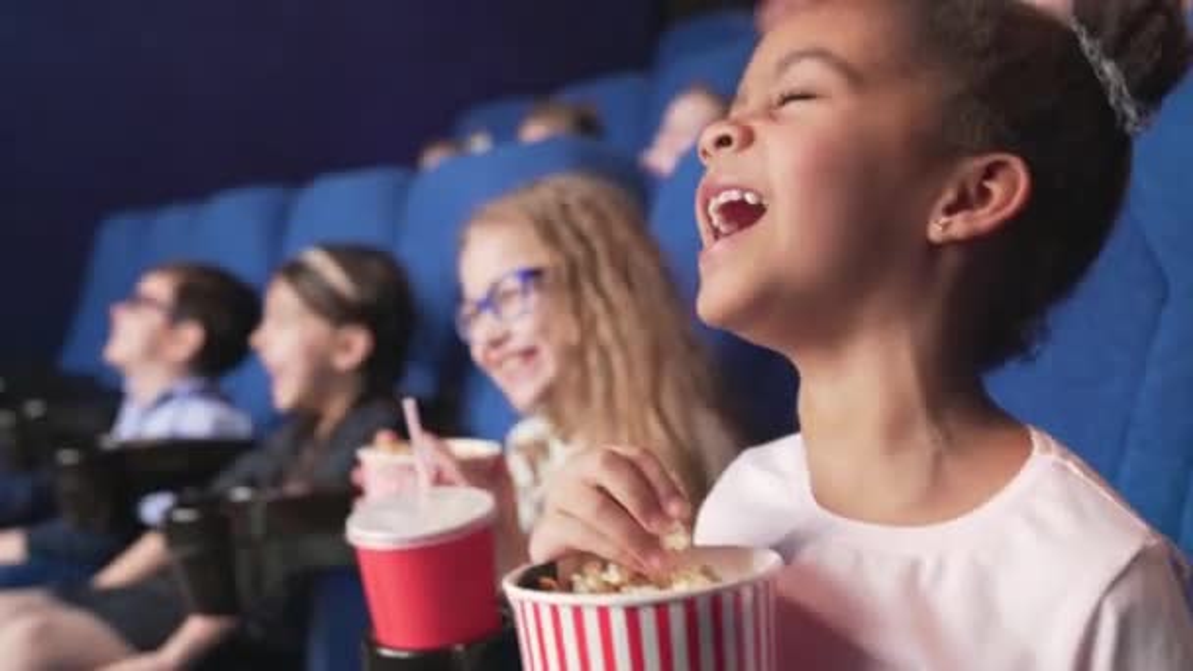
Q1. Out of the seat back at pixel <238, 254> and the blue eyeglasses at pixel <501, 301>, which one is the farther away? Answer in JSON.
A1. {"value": "seat back"}

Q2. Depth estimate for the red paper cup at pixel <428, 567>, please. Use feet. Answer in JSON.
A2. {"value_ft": 4.1}

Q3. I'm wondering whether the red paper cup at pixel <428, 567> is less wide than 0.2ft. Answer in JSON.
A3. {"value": false}

